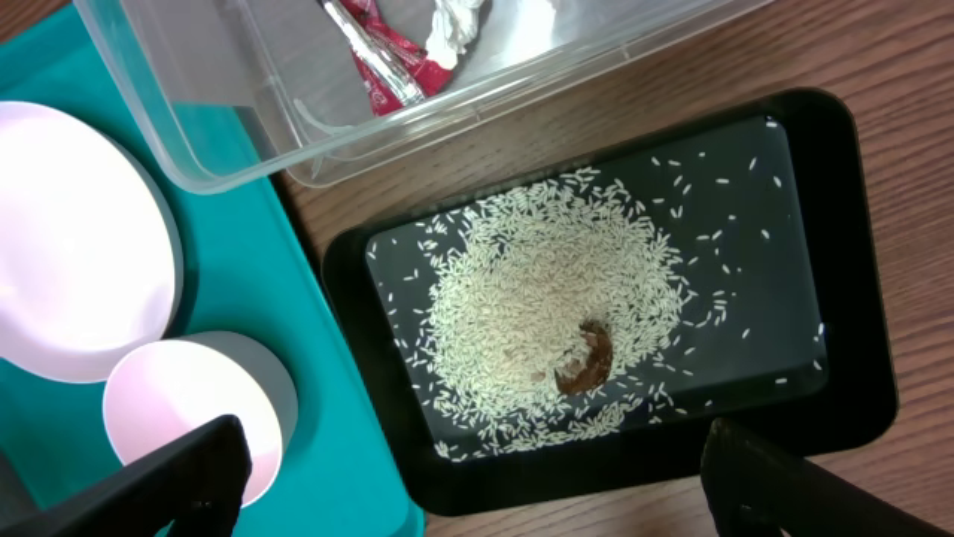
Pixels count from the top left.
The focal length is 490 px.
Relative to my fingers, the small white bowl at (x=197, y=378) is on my left.
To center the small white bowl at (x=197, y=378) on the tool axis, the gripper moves 7in left and 5in down.
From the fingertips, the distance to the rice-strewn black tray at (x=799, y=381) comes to 11in.
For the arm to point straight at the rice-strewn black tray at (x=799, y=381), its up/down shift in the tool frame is 4in down.
